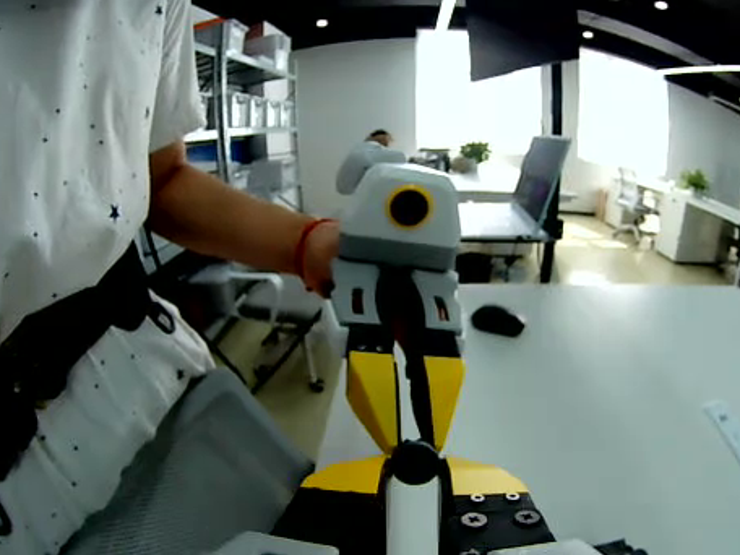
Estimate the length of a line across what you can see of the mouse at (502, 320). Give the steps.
Actual size ≈ 9.4 cm
Edges: (473, 314), (524, 325)
Size in pixels = sqrt((524 - 473)^2 + (325 - 314)^2) = 52 px
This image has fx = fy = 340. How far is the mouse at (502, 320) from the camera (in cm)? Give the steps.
Depth = focal length * actual size / size in pixels = 340 * 9.4 / 52 = 61.5 cm
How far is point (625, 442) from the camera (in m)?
0.354
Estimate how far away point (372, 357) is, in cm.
16.4
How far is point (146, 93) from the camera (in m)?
0.182
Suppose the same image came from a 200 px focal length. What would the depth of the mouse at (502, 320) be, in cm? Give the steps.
Depth = focal length * actual size / size in pixels = 200 * 9.4 / 52 = 36.2 cm
